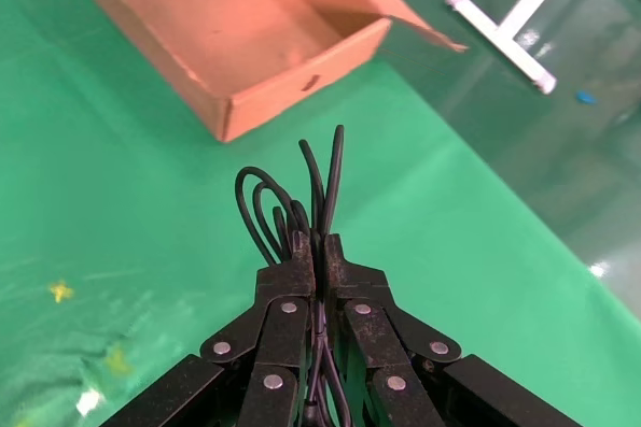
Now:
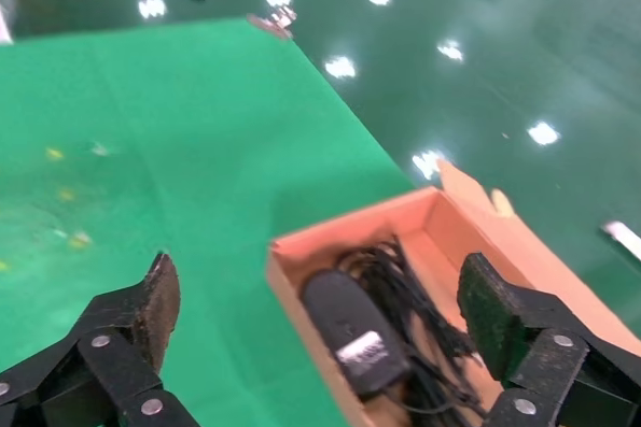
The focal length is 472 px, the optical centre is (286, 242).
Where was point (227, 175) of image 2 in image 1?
out of view
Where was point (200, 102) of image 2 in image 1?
out of view
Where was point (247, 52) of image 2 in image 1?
out of view
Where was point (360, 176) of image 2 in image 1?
out of view
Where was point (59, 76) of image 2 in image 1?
out of view
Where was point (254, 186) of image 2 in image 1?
out of view
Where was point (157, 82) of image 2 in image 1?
out of view
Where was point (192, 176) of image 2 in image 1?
out of view
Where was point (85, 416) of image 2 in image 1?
on the gripper
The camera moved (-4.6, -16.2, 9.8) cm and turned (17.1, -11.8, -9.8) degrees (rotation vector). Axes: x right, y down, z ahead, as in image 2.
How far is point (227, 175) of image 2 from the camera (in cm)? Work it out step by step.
Same point in image 1: out of view, so can't triangulate
Depth by eye ~ 49.3 cm
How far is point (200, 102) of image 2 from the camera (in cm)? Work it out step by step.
Same point in image 1: out of view, so can't triangulate
Depth by eye ~ 56.6 cm
